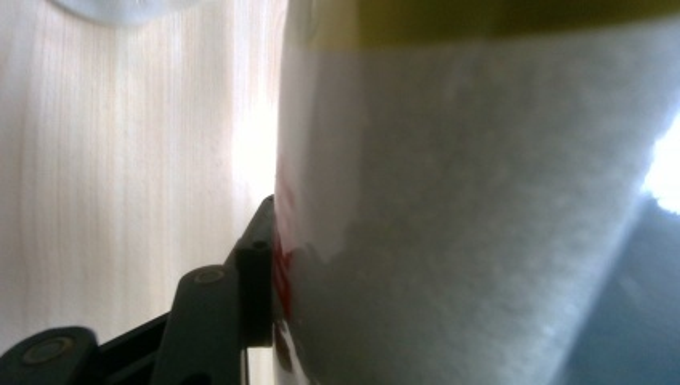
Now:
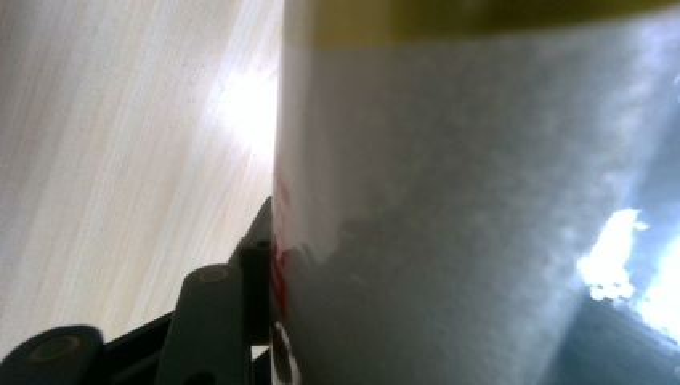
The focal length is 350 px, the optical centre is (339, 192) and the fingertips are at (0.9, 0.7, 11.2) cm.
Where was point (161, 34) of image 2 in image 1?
[176, 118]
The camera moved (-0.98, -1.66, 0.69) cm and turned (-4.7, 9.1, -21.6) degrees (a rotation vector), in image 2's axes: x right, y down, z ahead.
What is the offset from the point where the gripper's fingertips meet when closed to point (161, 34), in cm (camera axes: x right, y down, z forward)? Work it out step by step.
In image 1: (176, 118)
Lens distortion: small
With the camera's turn undone = (176, 118) rotated by (4.7, -9.1, 21.6) degrees = (148, 7)
Parallax in y = 7 - 34 = -27 px
Pixels from centre = 7 - 192 = -185 px
Depth = (focal length · move down - pixels from centre · move ahead) / parallax = (350 · (-1.66) - (-185) · 0.69) / (-27) = (-581 - (-127.65)) / (-27) = -453.35 / (-27) = 16.8 cm
Right of the camera = (x - centre x) · depth / focal length = (161 - 339) · 16.8 / 350 = -8.5 cm
Down from the camera = (y - centre y) · depth / focal length = (34 - 192) · 16.8 / 350 = -7.6 cm
From the fingertips = (right, down, depth) - fingertips = (-8.5, -7.6, 16.8) - (0.9, 0.7, 11.2) = (-9.4, -8.3, 5.6) cm
Between the fingers? no
